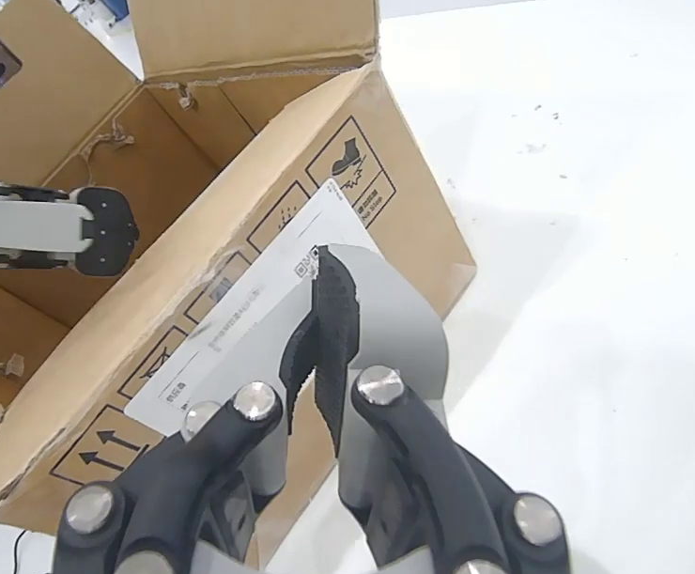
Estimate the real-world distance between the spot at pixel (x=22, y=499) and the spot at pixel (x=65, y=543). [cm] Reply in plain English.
The segment joining the spot at pixel (x=22, y=499) and the spot at pixel (x=65, y=543) has a length of 12.7 cm.
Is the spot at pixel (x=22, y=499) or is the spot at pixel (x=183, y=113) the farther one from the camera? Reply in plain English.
Ranking the spot at pixel (x=22, y=499) and the spot at pixel (x=183, y=113) by depth, the farther comes out as the spot at pixel (x=183, y=113).
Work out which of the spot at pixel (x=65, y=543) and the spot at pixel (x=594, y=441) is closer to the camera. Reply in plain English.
Comparing the spot at pixel (x=65, y=543) and the spot at pixel (x=594, y=441), the smaller distance from the camera belongs to the spot at pixel (x=65, y=543).
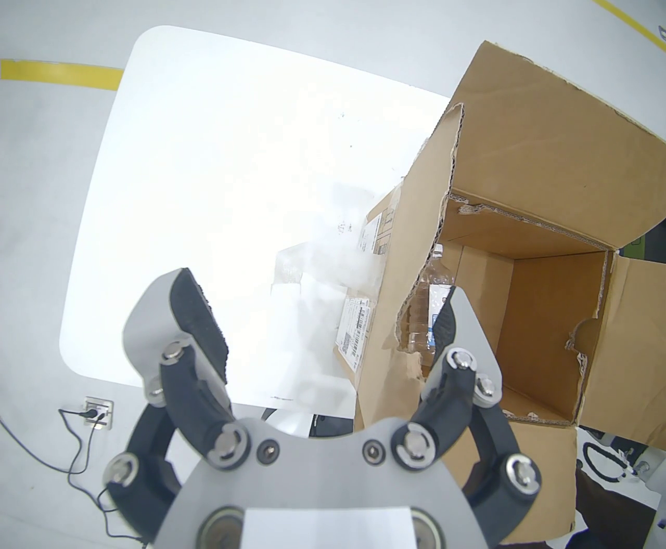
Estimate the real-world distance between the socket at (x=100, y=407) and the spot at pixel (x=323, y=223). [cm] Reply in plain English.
The segment joining the socket at (x=100, y=407) and the spot at pixel (x=323, y=223) has a length of 117.0 cm.
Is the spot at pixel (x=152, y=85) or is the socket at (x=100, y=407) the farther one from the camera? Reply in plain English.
Ranking the spot at pixel (x=152, y=85) and the socket at (x=100, y=407) by depth, the farther comes out as the socket at (x=100, y=407).
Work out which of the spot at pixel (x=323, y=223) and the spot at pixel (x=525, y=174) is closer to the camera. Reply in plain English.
Comparing the spot at pixel (x=323, y=223) and the spot at pixel (x=525, y=174), the smaller distance from the camera belongs to the spot at pixel (x=525, y=174).
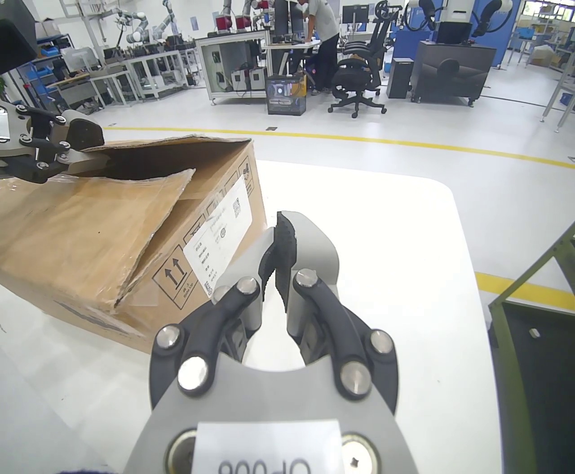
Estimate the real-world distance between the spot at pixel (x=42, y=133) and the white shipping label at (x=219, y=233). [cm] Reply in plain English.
The segment joining the spot at pixel (x=42, y=133) and the white shipping label at (x=219, y=233) has a length of 22.2 cm.
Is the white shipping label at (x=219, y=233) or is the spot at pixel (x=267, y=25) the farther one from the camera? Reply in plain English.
Ranking the white shipping label at (x=219, y=233) and the spot at pixel (x=267, y=25) by depth, the farther comes out as the spot at pixel (x=267, y=25).
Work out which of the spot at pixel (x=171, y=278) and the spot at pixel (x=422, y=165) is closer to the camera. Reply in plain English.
Comparing the spot at pixel (x=171, y=278) and the spot at pixel (x=422, y=165), the smaller distance from the camera belongs to the spot at pixel (x=171, y=278).
